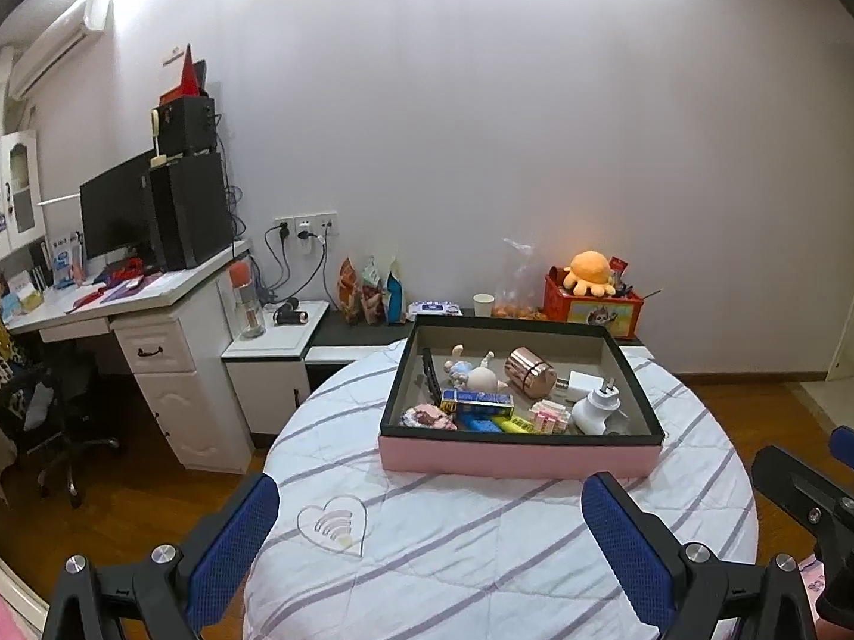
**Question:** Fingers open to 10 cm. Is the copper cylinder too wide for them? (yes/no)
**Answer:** No.

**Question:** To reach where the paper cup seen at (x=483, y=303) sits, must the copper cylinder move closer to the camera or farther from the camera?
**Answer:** Farther.

